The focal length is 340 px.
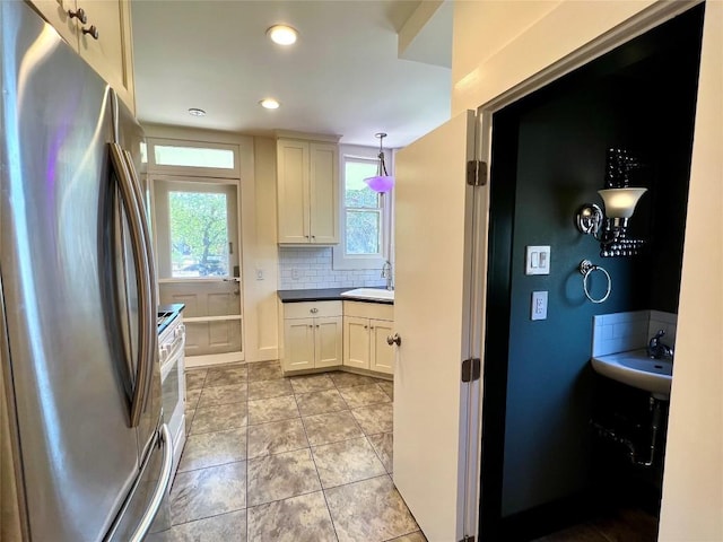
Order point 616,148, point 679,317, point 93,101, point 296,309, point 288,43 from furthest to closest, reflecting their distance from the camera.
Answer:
point 296,309
point 288,43
point 616,148
point 93,101
point 679,317

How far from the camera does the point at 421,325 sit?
1625 mm

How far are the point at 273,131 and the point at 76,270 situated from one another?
3.28 metres

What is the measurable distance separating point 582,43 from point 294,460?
97.4 inches

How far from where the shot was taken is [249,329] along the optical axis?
3.95m

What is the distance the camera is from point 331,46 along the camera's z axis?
6.66 ft

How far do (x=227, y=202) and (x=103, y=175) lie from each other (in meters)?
3.29

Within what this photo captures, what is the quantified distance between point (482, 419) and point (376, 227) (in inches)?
127

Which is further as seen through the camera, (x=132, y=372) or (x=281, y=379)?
(x=281, y=379)

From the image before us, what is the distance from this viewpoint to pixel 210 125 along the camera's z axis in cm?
347

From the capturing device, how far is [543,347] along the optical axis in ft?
5.17

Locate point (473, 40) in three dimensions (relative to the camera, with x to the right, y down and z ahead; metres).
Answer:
(0.42, -0.86, 1.27)

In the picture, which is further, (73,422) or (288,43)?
(288,43)

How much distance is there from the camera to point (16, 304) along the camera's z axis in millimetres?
538

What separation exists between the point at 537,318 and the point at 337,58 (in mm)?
1922

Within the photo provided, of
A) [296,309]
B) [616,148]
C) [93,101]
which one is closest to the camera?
[93,101]

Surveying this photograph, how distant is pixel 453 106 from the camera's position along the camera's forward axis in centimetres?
142

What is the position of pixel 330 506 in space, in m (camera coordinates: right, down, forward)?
(-0.17, 1.27, 1.84)

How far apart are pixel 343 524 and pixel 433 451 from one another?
0.65 meters

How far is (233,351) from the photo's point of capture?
4.07 m

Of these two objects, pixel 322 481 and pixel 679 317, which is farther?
pixel 322 481

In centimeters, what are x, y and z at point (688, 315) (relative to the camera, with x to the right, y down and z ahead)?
(59, 8, 62)

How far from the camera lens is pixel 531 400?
159cm
